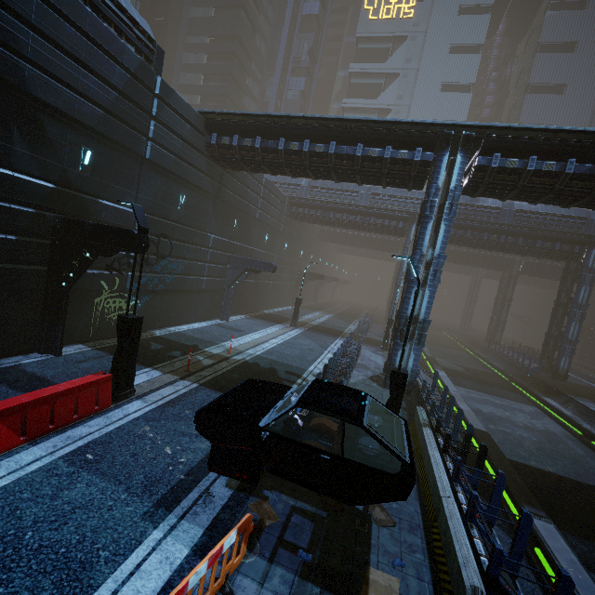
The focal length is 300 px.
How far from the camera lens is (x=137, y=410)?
27.3 feet

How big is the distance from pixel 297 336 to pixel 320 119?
1387 cm

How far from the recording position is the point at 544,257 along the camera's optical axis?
26.1 metres

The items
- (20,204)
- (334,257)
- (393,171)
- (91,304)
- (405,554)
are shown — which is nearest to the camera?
(405,554)

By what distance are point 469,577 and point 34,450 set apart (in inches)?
322

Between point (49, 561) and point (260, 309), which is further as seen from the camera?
point (260, 309)

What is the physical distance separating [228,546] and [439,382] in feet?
64.5

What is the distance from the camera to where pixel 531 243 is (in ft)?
82.3

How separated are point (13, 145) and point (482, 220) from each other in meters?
29.5

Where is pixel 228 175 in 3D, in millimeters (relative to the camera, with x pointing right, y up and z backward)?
(-4573, 8071, -19641)

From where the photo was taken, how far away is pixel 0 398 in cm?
765

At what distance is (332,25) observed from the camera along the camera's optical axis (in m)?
68.8

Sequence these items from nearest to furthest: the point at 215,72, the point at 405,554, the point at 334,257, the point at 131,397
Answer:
the point at 405,554 → the point at 131,397 → the point at 215,72 → the point at 334,257

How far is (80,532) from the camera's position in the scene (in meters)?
4.68

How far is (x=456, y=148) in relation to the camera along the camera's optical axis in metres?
14.6

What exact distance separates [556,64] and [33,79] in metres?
65.5

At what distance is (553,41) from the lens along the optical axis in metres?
44.8

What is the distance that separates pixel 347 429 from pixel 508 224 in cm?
2728

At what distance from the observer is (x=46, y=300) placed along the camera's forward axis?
411 inches

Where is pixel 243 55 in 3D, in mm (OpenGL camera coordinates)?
(-7850, 34954, -42938)

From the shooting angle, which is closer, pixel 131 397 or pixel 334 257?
pixel 131 397

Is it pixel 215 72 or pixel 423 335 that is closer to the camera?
pixel 423 335

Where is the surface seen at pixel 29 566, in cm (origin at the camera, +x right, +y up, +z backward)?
(-368, -369, -408)
